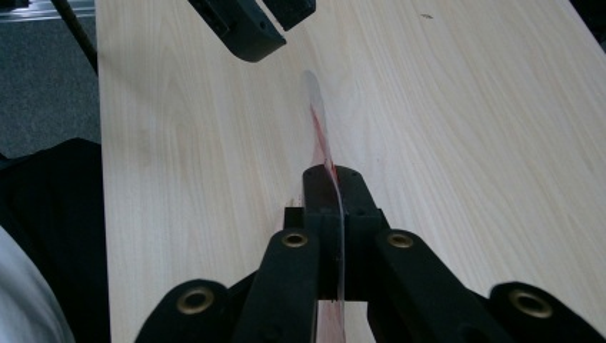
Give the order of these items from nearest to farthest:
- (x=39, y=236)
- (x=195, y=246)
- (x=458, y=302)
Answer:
(x=458, y=302), (x=195, y=246), (x=39, y=236)

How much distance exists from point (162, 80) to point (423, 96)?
10.87 inches

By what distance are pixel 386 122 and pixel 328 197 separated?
25.7 centimetres

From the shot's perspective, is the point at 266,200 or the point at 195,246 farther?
the point at 266,200

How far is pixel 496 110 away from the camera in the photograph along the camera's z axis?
344mm

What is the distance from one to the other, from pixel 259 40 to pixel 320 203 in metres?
0.07

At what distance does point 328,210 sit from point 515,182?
0.32 meters

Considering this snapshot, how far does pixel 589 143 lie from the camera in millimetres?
342

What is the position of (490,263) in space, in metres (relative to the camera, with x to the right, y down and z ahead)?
(0.174, 0.085, 0.285)

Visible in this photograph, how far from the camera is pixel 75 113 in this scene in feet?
3.04

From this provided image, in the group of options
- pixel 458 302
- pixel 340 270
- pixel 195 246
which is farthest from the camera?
pixel 195 246

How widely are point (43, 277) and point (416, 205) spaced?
368mm

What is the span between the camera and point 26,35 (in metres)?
0.99

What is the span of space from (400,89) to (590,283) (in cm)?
25.8

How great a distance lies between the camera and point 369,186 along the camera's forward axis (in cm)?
29.9

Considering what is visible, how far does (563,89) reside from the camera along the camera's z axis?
36.5 centimetres

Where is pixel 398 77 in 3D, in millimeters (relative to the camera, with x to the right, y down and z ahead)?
(106, -104, 345)

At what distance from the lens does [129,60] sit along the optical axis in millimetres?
316

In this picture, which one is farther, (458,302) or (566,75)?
(566,75)

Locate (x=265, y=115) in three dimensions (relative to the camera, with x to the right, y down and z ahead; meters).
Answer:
(-0.037, -0.056, 0.311)

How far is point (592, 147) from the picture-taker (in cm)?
34.1

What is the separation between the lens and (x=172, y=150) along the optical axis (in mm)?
288

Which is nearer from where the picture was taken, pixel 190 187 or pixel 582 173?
pixel 190 187
